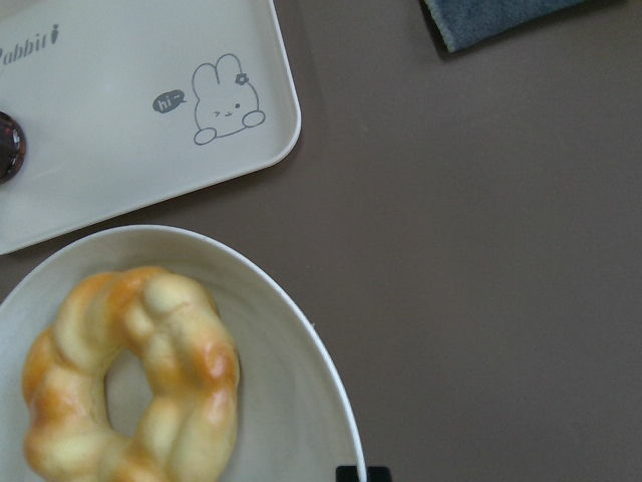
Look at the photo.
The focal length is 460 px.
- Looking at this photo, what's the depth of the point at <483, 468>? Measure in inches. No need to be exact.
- Looks like 12 in.
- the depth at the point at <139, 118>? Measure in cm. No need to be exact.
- I'd estimate 37 cm.
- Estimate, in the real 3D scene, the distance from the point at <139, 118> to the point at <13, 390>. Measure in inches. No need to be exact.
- 9 in or so.
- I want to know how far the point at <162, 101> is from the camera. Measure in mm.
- 370 mm or so.
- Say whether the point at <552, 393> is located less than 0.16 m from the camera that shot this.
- No.
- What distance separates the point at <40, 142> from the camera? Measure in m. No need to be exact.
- The depth is 0.39 m.
